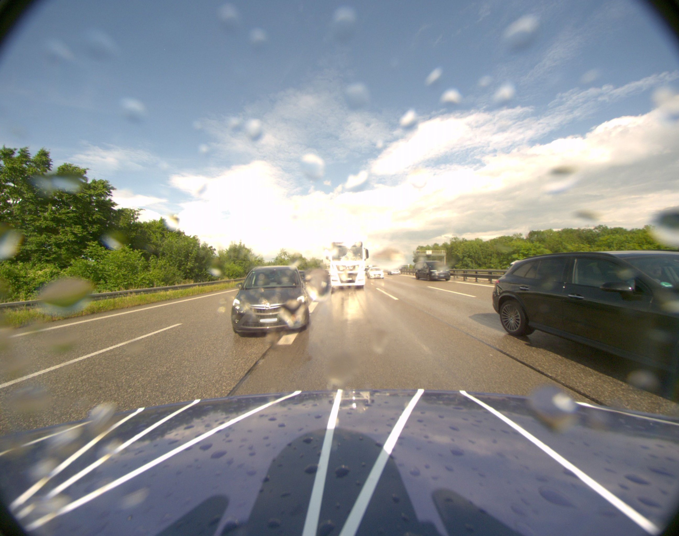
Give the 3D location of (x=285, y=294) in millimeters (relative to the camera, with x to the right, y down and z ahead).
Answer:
(-1353, 593, 5842)

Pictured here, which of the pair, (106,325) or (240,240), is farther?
(240,240)

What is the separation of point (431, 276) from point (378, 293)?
10.1 m

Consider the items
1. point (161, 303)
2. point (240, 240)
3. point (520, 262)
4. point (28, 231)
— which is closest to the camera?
point (161, 303)

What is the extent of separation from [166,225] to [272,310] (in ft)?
100

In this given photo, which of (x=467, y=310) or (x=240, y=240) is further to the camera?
(x=240, y=240)

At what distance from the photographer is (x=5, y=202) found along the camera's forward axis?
1615 centimetres

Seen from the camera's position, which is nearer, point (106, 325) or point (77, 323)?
point (106, 325)

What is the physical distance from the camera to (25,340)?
6.43 m

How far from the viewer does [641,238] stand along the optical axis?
45.9m

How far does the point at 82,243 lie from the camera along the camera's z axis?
16.3 metres

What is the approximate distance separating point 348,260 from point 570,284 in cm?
1252

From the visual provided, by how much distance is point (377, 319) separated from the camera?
24.5ft

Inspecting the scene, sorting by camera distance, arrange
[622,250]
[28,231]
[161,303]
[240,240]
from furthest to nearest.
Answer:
[622,250] → [240,240] → [28,231] → [161,303]

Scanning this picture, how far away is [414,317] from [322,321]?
2900 mm

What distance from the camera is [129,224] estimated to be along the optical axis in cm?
2354

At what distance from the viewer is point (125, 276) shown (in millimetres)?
14305

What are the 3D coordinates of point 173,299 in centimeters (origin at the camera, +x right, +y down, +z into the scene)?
(-1000, 174, 1429)

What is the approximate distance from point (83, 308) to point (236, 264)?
23.3 m

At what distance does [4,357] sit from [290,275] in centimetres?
626

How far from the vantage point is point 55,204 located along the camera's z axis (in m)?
16.9

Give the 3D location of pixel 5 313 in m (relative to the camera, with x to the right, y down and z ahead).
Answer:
(-10.73, 1.36, 7.63)

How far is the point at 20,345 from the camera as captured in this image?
19.4 ft
